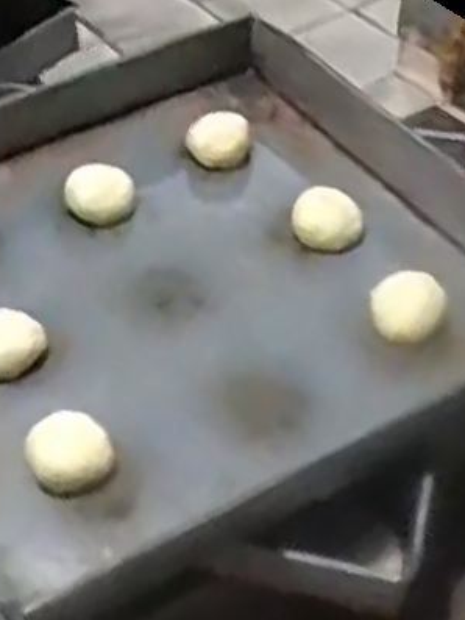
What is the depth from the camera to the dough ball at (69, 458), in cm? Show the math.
Opposite edges: (23, 452), (115, 452)
Real span across the view ≈ 6.1 cm
Span in the image = 115 − 23 = 92 px
Focal length ≈ 1010 px
Distance = focal length × real span / span in the image = 1010 × 6.1 / 92 = 67.0 cm
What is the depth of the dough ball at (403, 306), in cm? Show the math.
Opposite edges: (369, 304), (447, 304)
Real span across the view ≈ 5.8 cm
Span in the image = 447 − 369 = 78 px
Distance = focal length × real span / span in the image = 1010 × 5.8 / 78 = 75.1 cm
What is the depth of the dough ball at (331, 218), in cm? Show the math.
Opposite edges: (290, 218), (363, 218)
Real span across the view ≈ 5.9 cm
Span in the image = 363 − 290 = 73 px
Distance = focal length × real span / span in the image = 1010 × 5.9 / 73 = 81.6 cm
